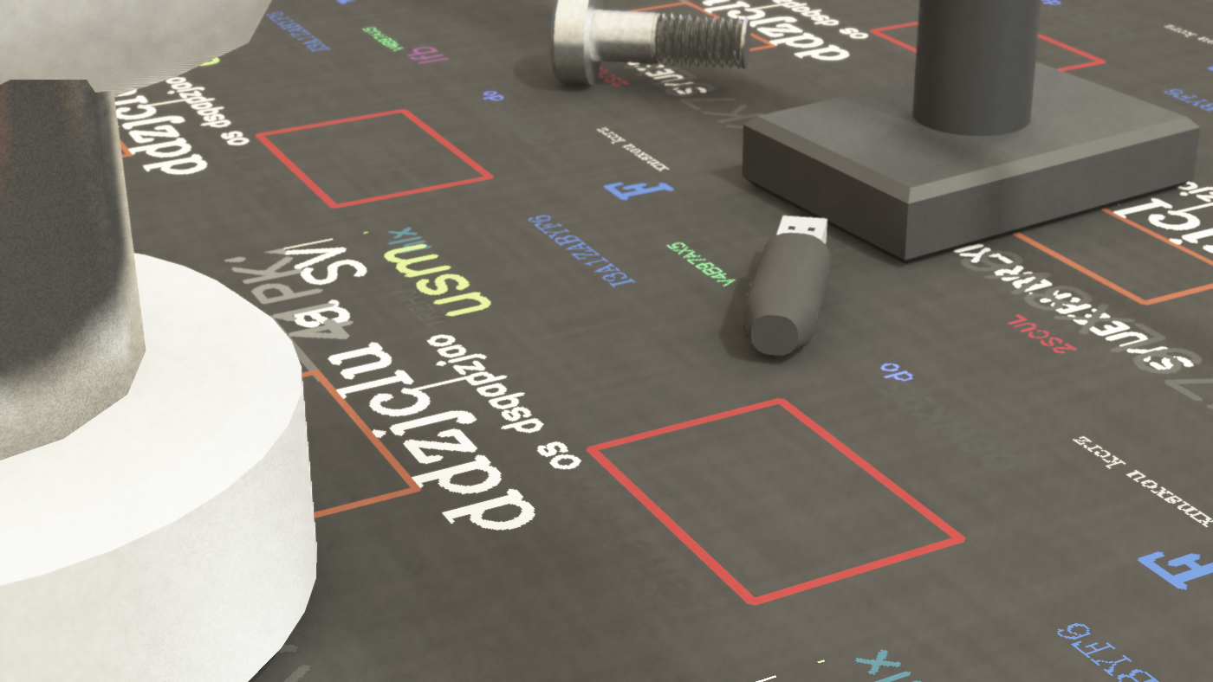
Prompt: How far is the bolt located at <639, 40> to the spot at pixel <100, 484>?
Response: Around 24.8 centimeters.

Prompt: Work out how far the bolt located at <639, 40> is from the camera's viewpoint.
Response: Around 44.3 centimeters.

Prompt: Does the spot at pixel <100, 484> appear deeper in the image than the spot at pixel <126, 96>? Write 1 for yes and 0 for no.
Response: 0

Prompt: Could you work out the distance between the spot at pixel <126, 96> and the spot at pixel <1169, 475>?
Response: Around 26.3 centimeters.

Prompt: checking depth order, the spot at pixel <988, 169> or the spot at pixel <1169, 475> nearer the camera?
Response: The spot at pixel <1169, 475>.

